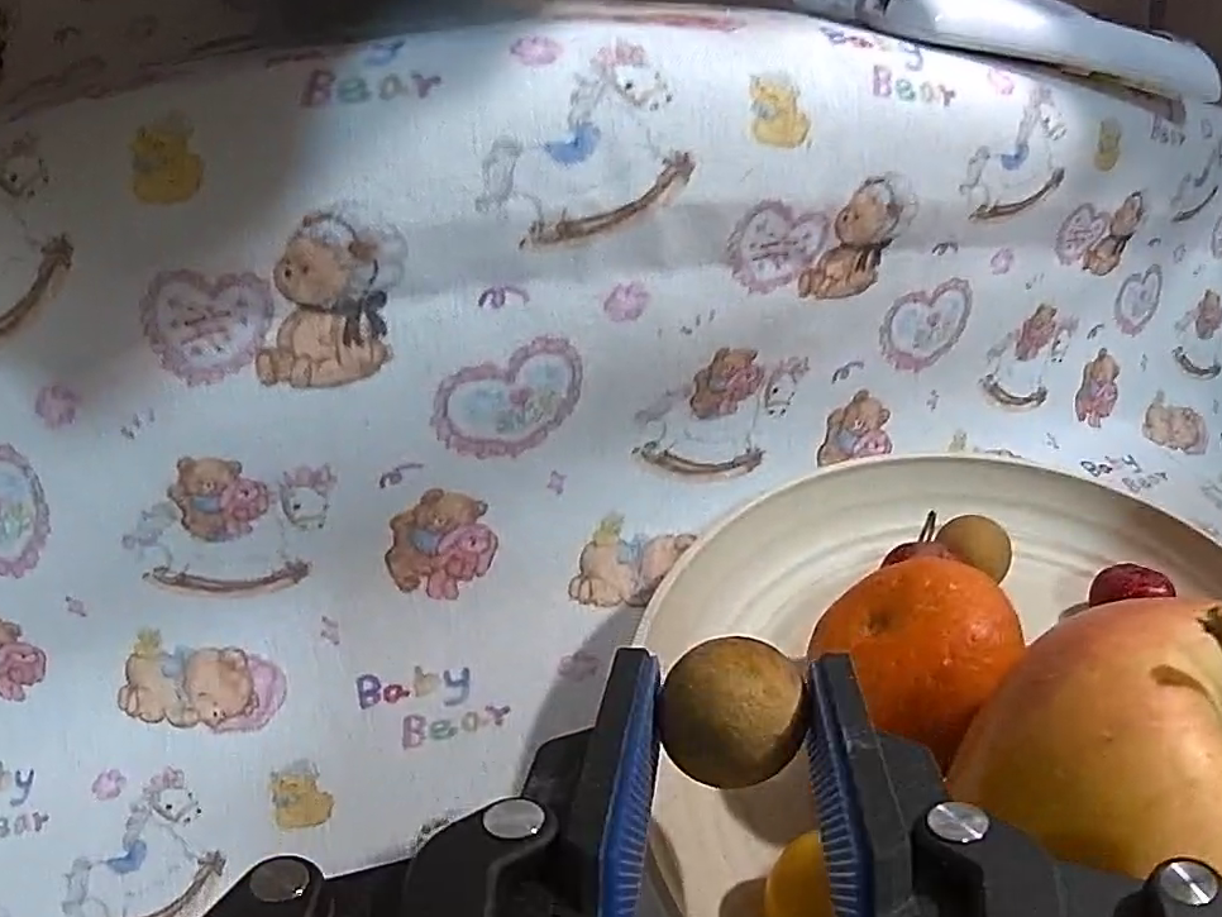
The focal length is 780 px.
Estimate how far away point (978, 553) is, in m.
0.205
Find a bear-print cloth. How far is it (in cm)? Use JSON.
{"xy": [161, 533], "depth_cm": 14.1}
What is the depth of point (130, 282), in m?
0.114
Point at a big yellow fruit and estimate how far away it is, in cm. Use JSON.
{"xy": [1153, 732], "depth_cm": 8.8}
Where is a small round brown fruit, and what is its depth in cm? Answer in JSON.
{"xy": [730, 715], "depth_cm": 10.6}
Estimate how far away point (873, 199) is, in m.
0.189
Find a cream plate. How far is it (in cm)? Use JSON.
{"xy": [801, 544], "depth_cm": 20.9}
